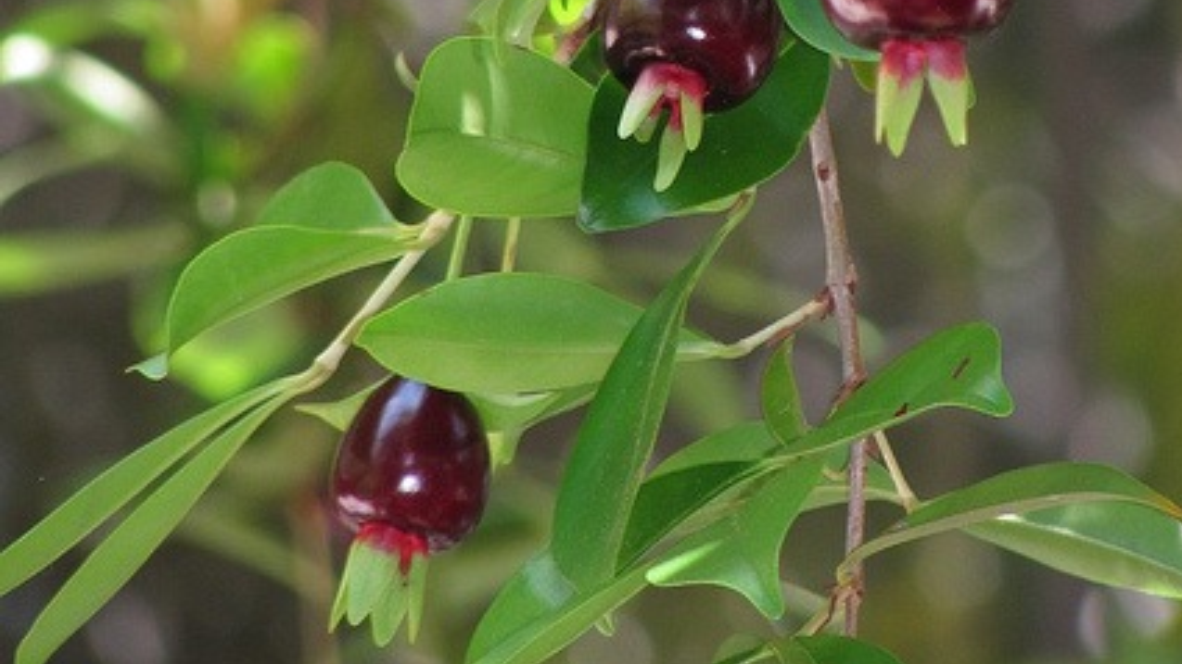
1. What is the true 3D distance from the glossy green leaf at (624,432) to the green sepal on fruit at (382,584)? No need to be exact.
6 cm.
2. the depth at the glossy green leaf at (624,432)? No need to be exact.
39 cm.
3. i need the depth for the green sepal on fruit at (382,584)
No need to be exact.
43 cm.
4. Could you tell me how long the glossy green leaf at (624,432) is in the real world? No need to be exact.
4 cm.
